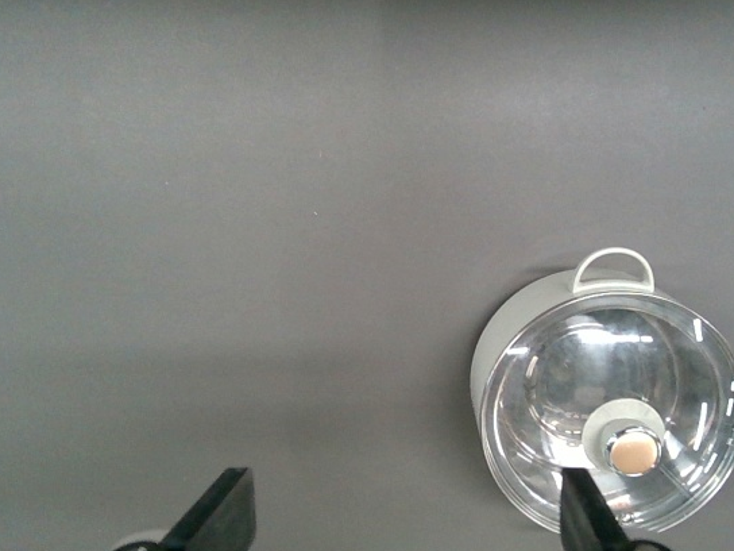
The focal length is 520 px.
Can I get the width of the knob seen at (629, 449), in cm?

3.9 cm

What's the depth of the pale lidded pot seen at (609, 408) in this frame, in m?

0.435 m

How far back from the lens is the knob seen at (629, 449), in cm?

41.4 cm

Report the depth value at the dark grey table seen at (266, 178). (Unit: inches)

22.1 in

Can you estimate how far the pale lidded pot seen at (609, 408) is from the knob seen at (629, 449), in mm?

36 mm

